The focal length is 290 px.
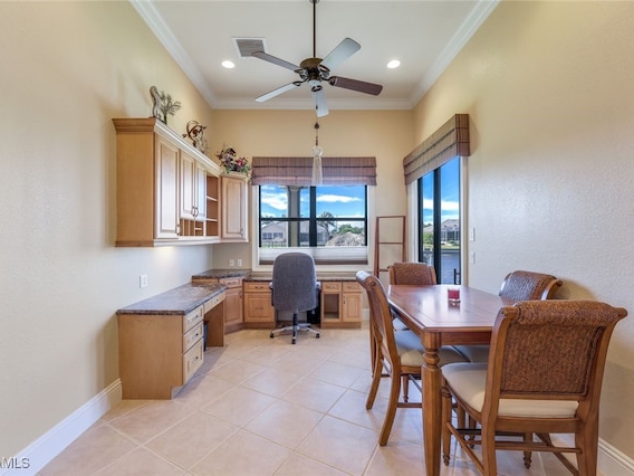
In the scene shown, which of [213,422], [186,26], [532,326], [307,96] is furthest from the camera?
[307,96]

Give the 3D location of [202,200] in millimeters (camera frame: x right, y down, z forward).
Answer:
(-1342, -435, 3306)

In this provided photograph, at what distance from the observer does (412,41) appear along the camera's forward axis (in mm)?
3207

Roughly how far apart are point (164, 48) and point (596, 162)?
3.83 metres

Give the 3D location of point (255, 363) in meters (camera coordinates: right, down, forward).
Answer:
(-0.66, 1.33, 3.01)

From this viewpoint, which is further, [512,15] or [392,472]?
[512,15]

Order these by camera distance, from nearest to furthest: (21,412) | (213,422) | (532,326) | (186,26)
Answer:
(532,326)
(21,412)
(213,422)
(186,26)

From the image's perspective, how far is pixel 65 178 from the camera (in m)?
1.78

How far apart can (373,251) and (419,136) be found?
189 cm

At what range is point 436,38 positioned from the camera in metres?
3.15

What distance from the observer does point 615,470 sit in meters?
1.54

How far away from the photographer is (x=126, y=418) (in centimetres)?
206

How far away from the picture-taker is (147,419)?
205 centimetres

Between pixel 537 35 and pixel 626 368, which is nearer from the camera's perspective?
pixel 626 368

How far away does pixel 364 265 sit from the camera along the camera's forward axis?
15.5 ft

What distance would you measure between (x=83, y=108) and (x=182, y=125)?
64.3 inches

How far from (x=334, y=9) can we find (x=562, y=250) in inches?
108

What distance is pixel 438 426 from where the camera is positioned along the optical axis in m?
1.51

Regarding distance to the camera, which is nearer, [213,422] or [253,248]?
[213,422]

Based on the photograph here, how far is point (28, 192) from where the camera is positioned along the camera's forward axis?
1.53 m

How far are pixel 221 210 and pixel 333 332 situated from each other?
7.53ft

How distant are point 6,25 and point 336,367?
133 inches

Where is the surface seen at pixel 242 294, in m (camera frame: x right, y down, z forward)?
(-1.09, 0.82, 4.13)
